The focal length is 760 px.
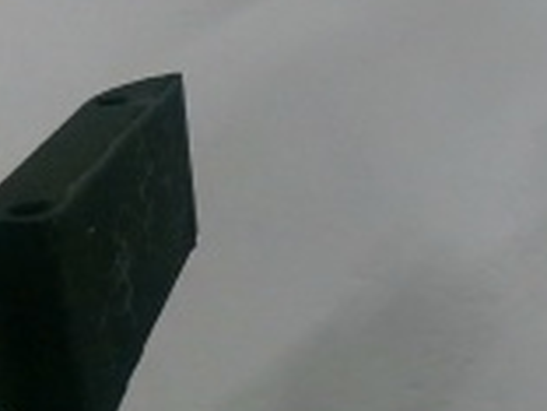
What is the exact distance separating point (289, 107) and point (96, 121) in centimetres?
7.8

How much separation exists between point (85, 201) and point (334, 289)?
74mm

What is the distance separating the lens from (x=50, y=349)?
0.081 m

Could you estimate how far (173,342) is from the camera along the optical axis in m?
0.149

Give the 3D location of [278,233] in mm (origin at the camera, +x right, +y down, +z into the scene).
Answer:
(2, 5, 155)

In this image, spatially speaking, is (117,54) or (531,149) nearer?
(531,149)

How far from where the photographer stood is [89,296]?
0.271ft

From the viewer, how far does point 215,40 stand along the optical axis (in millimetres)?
182

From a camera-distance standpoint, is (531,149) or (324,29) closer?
(531,149)

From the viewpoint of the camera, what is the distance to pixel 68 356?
81mm

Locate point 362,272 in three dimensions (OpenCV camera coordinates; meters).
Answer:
(0.018, 0.013, 0.147)

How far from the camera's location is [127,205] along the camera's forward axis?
90 mm

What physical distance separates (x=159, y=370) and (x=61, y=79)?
7.6 cm

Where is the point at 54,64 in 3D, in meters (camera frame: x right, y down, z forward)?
(-0.051, -0.033, 0.188)

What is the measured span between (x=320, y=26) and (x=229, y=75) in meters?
0.024

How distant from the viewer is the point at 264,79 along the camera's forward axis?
173 mm

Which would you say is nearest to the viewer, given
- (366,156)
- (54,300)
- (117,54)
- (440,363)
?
(54,300)

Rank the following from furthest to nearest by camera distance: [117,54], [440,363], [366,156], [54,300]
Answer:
[117,54]
[366,156]
[440,363]
[54,300]

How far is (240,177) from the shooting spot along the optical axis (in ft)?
0.534

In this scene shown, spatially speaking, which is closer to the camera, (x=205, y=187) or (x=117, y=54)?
(x=205, y=187)

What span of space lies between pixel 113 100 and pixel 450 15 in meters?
0.098

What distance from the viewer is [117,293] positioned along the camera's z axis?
88 mm

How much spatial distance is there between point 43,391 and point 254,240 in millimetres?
76
